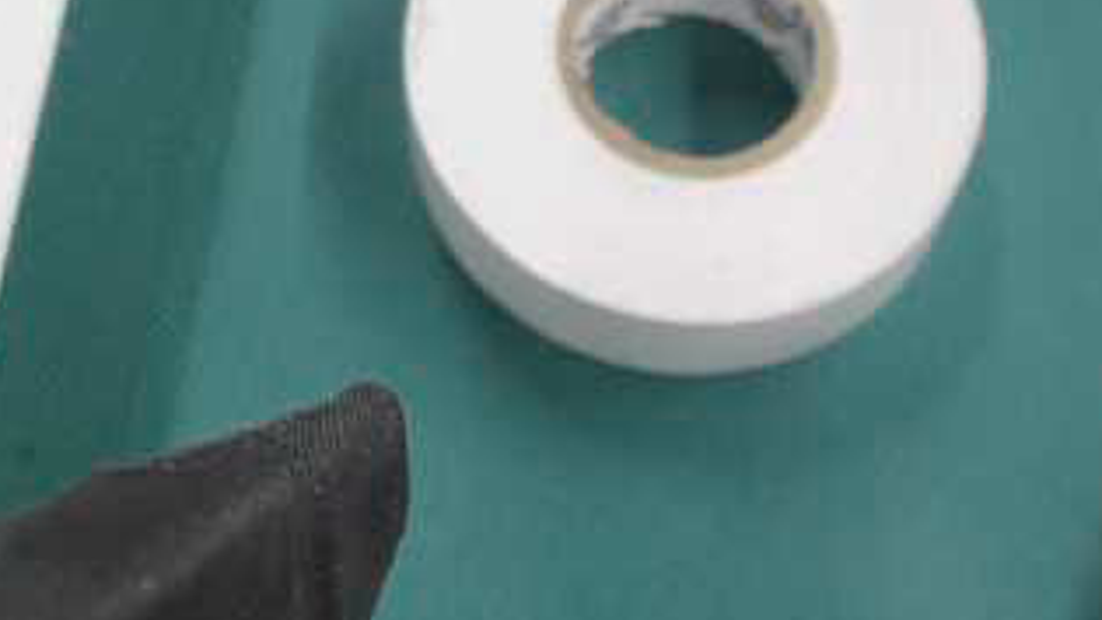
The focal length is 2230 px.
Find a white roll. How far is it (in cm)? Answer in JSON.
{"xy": [666, 260], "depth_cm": 27.3}
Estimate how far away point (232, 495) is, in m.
0.135
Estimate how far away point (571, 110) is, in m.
0.279
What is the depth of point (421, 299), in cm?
28.8
